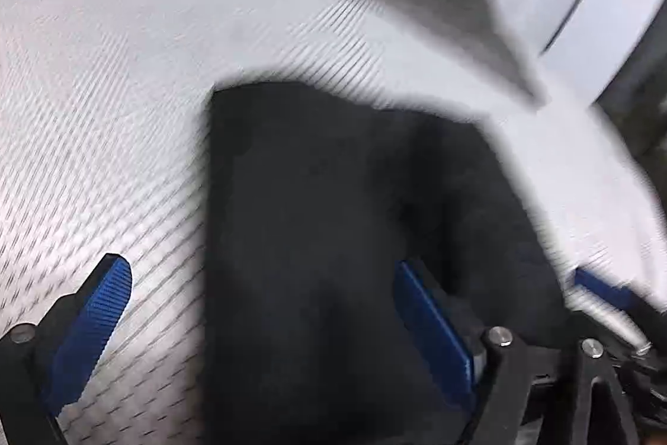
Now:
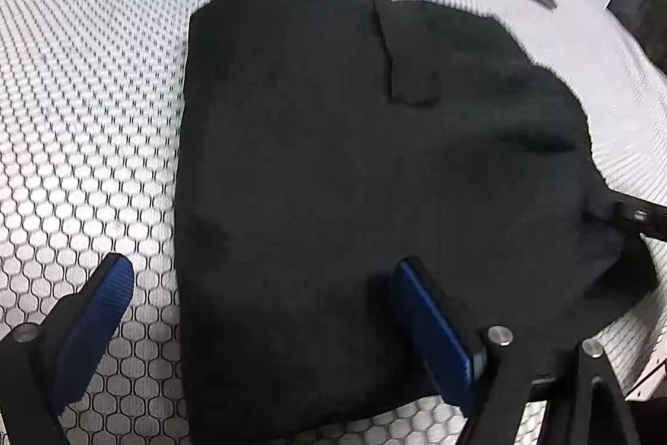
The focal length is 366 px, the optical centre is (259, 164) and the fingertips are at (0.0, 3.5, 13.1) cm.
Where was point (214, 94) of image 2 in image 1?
[234, 168]
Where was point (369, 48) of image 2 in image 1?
[369, 144]
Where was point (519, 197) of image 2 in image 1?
[496, 283]
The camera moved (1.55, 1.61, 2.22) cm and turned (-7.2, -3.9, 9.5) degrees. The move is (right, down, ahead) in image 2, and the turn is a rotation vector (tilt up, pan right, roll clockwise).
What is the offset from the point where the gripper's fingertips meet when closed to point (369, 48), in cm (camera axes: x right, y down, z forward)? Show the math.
In image 1: (369, 144)
Lens distortion: too large to triangulate
Depth ≈ 17.6 cm
Right of the camera ≈ 5.6 cm
Down from the camera ≈ -5.9 cm
Offset = (right, down, depth) − fingertips = (5.6, -5.9, 17.6) − (0.0, 3.5, 13.1) = (5.6, -9.4, 4.5) cm
Between the fingers? no
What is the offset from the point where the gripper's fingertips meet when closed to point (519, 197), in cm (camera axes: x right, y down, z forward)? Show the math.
In image 1: (496, 283)
Lens distortion: too large to triangulate
Depth ≈ 14.1 cm
Right of the camera ≈ 12.3 cm
Down from the camera ≈ 1.6 cm
Offset = (right, down, depth) − fingertips = (12.3, 1.6, 14.1) − (0.0, 3.5, 13.1) = (12.3, -1.9, 1.0) cm
Between the fingers? no
